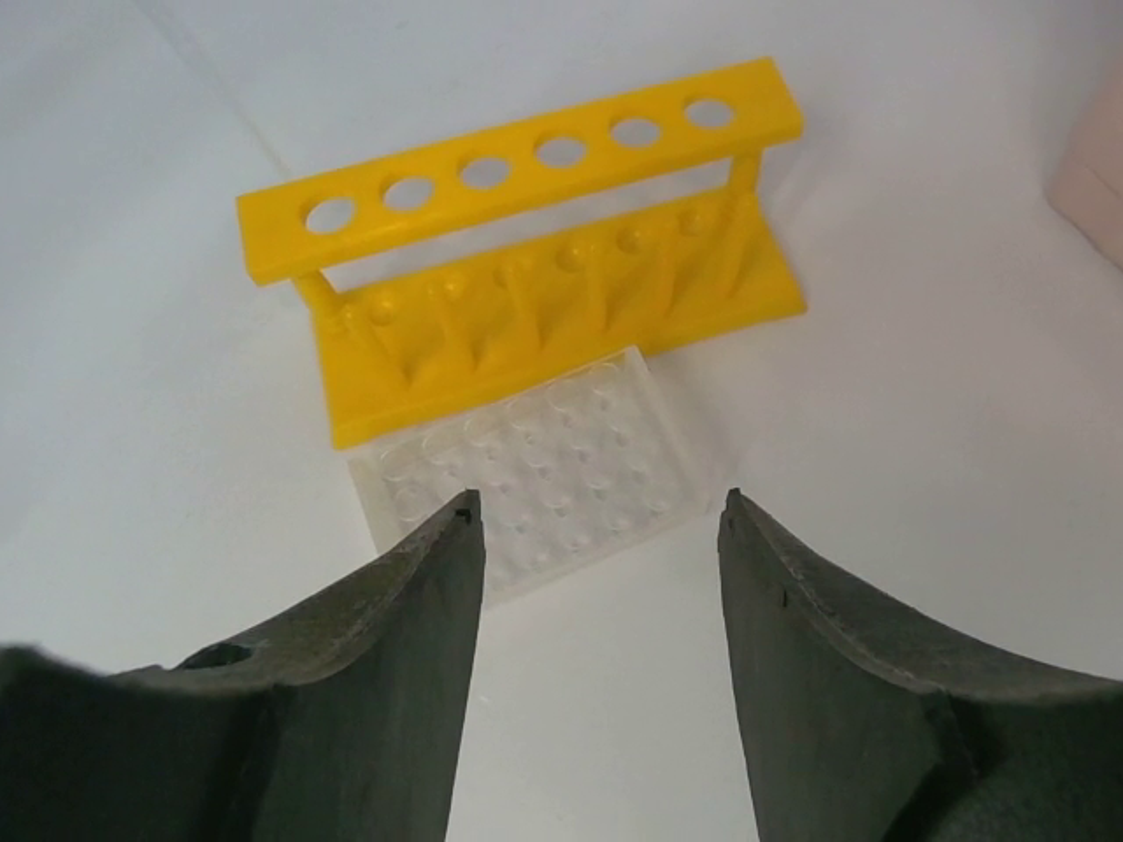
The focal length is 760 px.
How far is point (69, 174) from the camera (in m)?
0.422
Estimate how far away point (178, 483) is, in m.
0.349
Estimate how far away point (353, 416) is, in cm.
34.8
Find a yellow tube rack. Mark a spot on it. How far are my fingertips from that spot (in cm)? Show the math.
Where the fingertips would meet: at (602, 507), depth ≈ 14.9 cm
Yellow tube rack: at (451, 334), depth ≈ 35.5 cm
Forward = object depth - fingertip depth = 35.5 - 14.9 = 20.6 cm
Right of the fingertips ≈ -7.3 cm
Down from the fingertips ≈ -5.8 cm
Straight-line distance = √(forward² + right² + down²) = √(20.6² + (-7.3)² + (-5.8)²) = 22.6 cm
